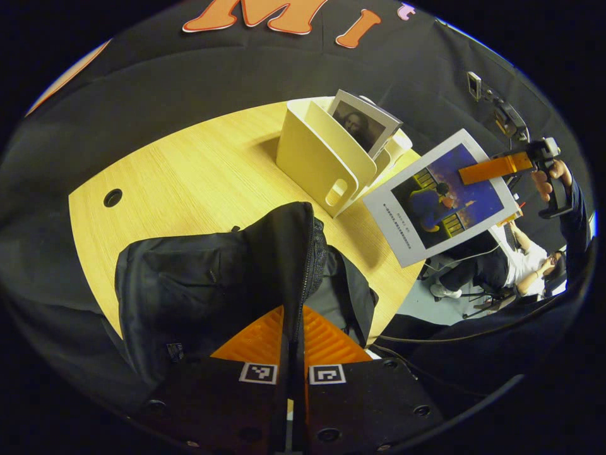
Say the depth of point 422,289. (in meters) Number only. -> 1.367
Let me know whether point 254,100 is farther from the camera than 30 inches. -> nope
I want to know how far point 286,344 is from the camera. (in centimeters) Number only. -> 8.8
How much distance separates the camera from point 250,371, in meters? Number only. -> 0.059
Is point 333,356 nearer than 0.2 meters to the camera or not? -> yep
